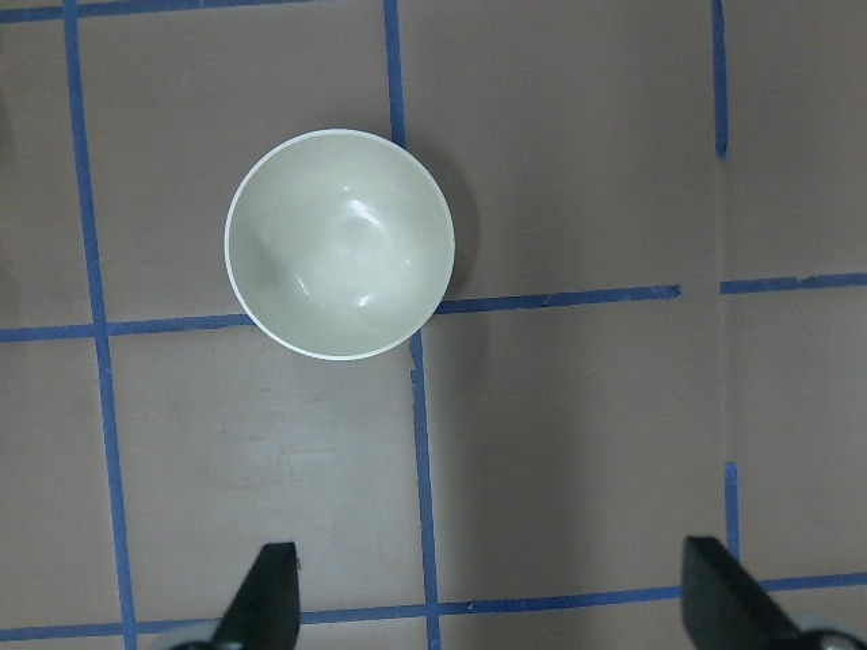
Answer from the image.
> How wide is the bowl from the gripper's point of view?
around 5.9 inches
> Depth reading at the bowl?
around 18.7 inches
